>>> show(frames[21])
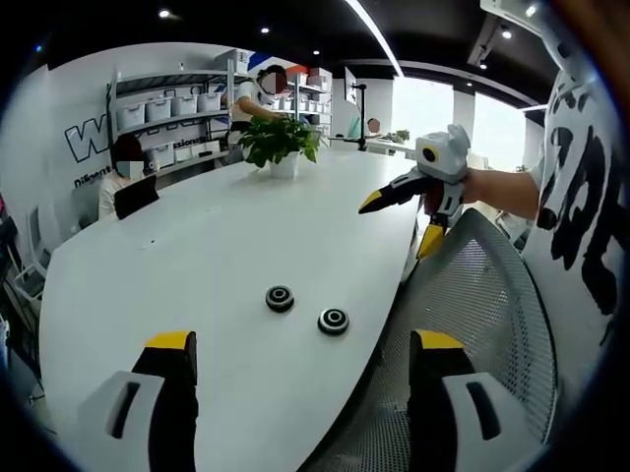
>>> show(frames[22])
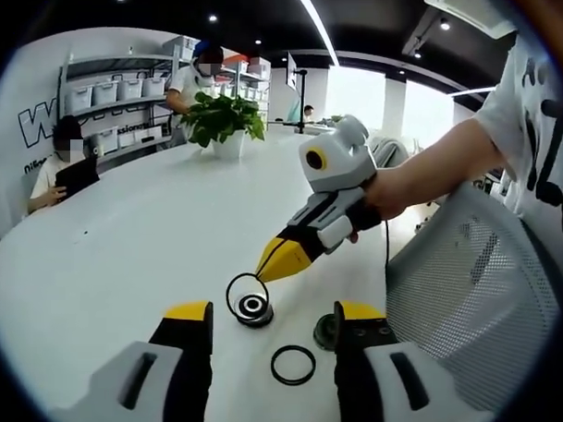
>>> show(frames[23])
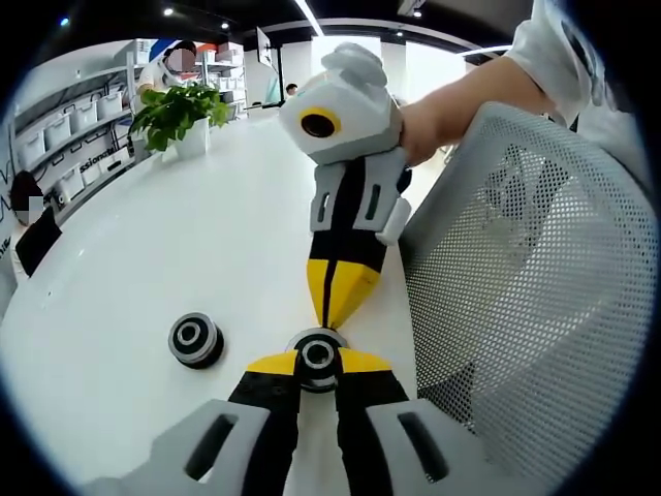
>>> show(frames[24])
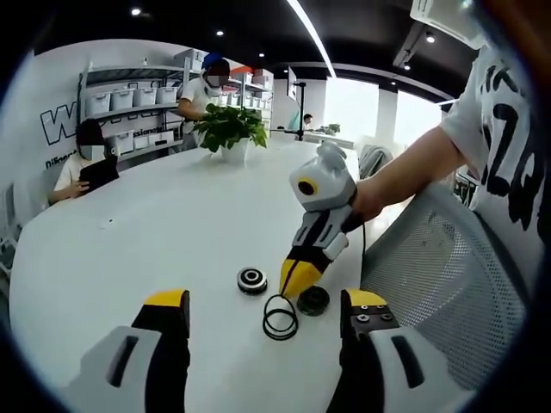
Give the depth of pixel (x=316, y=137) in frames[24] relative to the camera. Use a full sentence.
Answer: Along the camera's viewing axis, pixel (x=316, y=137) in frames[24] is 119.5 in out.
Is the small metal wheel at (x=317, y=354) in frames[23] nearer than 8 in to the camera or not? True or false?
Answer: True.
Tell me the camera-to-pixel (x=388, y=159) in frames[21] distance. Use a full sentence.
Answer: Along the camera's viewing axis, pixel (x=388, y=159) in frames[21] is 58.3 in out.
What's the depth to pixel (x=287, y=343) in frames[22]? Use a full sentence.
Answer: From where the picture was taken, pixel (x=287, y=343) in frames[22] is about 6.8 in away.
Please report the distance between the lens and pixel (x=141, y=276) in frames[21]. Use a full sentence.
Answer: The distance between the lens and pixel (x=141, y=276) in frames[21] is 13.8 in.
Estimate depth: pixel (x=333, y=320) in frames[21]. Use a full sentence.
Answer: Pixel (x=333, y=320) in frames[21] is at a depth of 10.8 in.
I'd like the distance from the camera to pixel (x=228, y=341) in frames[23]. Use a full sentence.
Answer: The z-distance from the camera to pixel (x=228, y=341) in frames[23] is 5.7 in.
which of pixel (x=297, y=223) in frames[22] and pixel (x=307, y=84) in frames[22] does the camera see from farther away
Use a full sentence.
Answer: Between pixel (x=297, y=223) in frames[22] and pixel (x=307, y=84) in frames[22], the more distant from the lens is pixel (x=307, y=84) in frames[22].
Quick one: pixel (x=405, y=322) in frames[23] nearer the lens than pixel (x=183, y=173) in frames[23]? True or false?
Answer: True.
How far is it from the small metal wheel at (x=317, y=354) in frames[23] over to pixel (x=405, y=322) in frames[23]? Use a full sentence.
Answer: The direct distance between the small metal wheel at (x=317, y=354) in frames[23] and pixel (x=405, y=322) in frames[23] works out to 3.0 in.
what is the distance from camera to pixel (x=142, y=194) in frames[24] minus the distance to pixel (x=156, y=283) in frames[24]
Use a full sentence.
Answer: The depth of pixel (x=142, y=194) in frames[24] exceeds that of pixel (x=156, y=283) in frames[24] by 11.3 in.
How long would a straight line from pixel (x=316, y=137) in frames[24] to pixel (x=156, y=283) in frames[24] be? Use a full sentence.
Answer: distance from pixel (x=316, y=137) in frames[24] to pixel (x=156, y=283) in frames[24] is roughly 129.6 in
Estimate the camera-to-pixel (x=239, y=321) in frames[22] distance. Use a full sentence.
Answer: Pixel (x=239, y=321) in frames[22] lies at roughly 7.5 in from the camera.
